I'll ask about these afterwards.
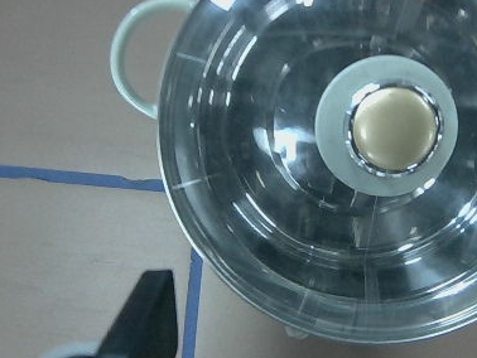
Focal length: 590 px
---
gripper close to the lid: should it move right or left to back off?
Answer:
left
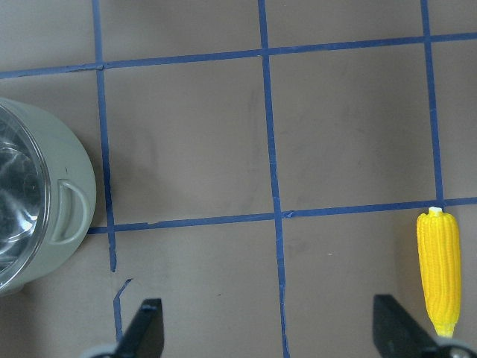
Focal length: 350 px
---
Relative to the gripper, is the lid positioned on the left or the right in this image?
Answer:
left
